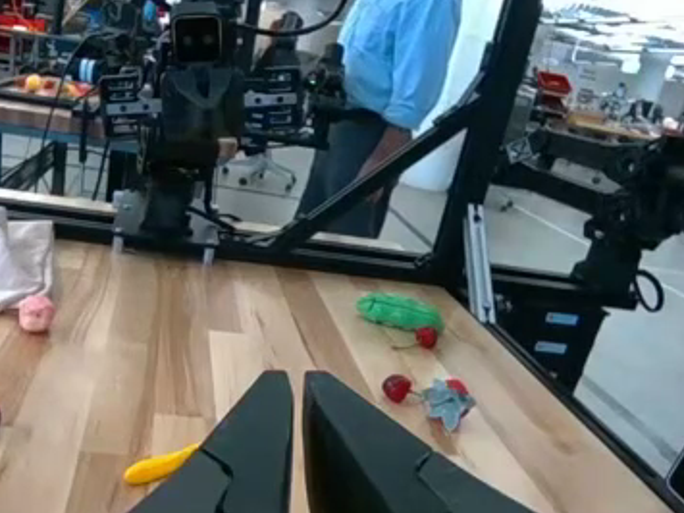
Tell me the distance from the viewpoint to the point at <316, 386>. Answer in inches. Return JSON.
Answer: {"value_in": 3.8}
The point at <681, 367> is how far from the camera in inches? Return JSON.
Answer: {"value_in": 119.1}
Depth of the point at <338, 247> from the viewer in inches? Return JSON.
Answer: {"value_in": 32.4}
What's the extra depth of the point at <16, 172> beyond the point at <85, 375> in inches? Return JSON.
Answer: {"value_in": 55.4}
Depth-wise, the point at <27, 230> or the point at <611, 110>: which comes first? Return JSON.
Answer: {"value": "point at <27, 230>"}
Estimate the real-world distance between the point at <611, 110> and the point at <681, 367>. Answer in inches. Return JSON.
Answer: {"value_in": 82.4}
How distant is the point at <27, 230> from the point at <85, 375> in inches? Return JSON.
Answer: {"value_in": 10.9}
